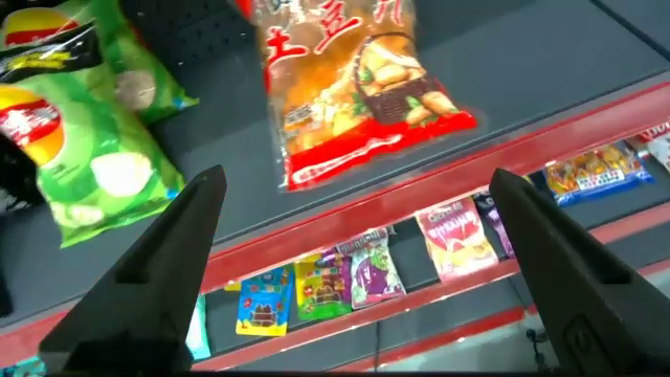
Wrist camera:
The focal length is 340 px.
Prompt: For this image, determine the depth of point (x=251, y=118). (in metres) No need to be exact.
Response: 0.41

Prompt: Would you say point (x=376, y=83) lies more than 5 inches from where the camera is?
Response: Yes

